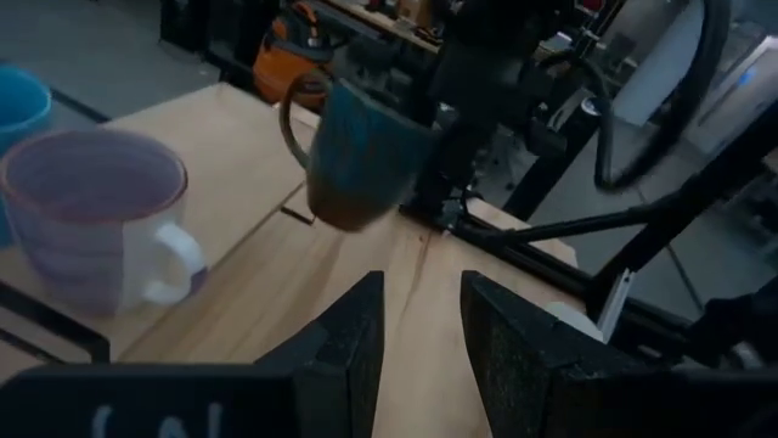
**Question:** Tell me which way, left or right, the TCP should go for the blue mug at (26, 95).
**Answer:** Left

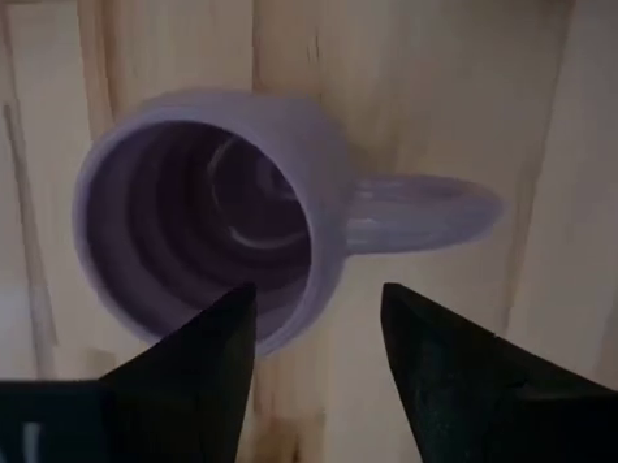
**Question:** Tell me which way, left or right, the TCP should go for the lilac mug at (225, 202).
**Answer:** Left

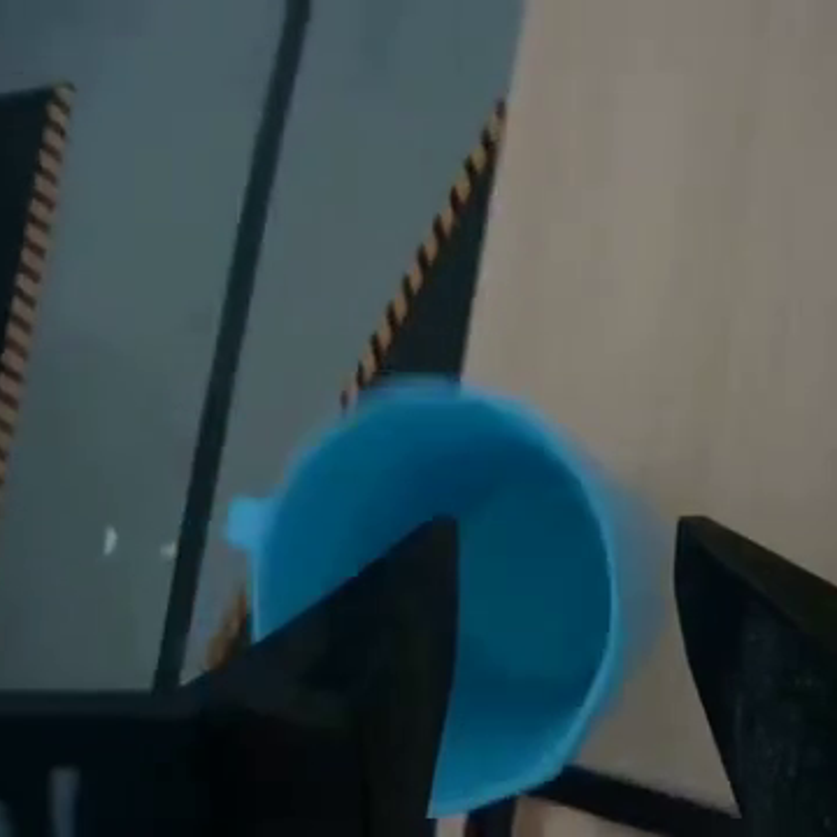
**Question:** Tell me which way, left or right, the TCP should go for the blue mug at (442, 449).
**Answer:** Left

